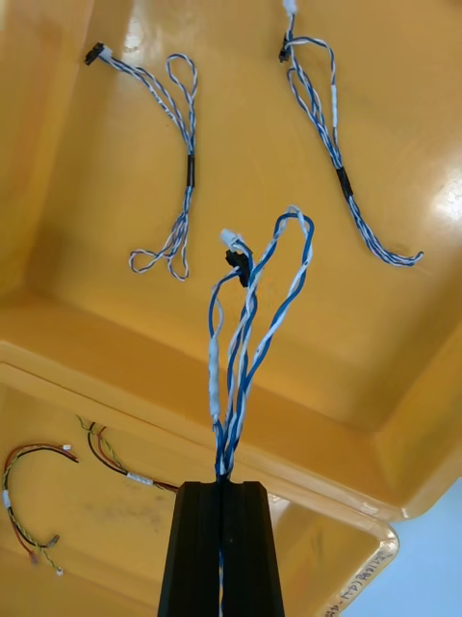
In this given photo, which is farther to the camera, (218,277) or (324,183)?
(218,277)

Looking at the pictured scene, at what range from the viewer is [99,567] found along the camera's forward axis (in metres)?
0.394

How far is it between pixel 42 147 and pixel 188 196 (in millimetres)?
96

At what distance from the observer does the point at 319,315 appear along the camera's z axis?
27.4 cm

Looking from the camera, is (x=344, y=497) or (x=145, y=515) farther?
(x=145, y=515)

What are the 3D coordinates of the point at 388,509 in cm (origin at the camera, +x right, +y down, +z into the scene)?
(11.0, 13.4, 25.0)

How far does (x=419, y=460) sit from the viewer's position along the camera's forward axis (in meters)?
0.254

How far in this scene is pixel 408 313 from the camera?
0.879 ft

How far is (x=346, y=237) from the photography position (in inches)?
9.91

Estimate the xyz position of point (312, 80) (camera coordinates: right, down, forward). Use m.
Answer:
(0.052, -0.133, 0.219)

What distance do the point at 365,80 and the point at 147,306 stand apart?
7.90 inches

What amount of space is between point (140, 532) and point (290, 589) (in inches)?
5.89

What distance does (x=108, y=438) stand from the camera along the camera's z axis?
33.1 cm

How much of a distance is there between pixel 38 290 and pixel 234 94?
0.195 meters

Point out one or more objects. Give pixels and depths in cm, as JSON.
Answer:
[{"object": "yellow bin", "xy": [404, 145], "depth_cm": 22.8}]

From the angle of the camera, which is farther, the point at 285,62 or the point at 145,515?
the point at 145,515

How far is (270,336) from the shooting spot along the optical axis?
0.279 meters

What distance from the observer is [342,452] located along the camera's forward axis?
0.907 feet
